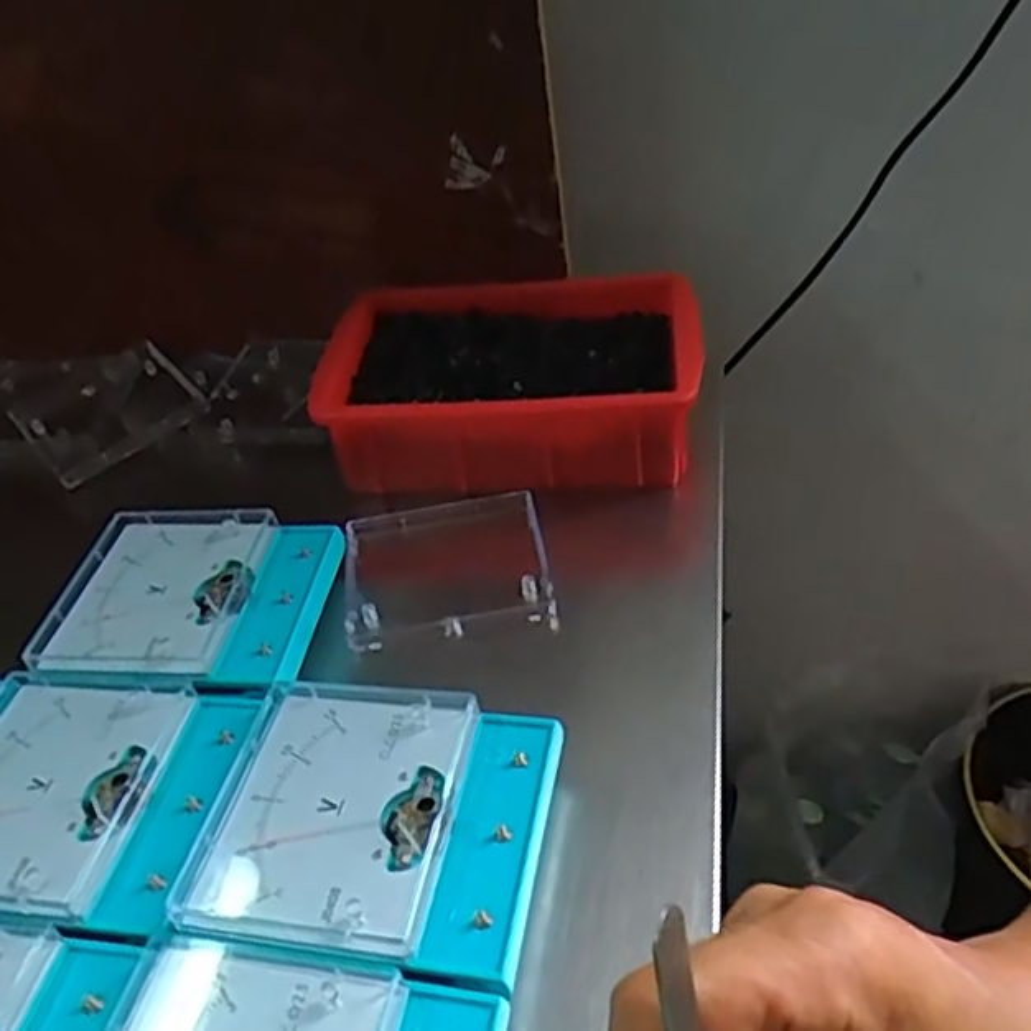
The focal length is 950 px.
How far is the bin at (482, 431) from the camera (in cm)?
54.0
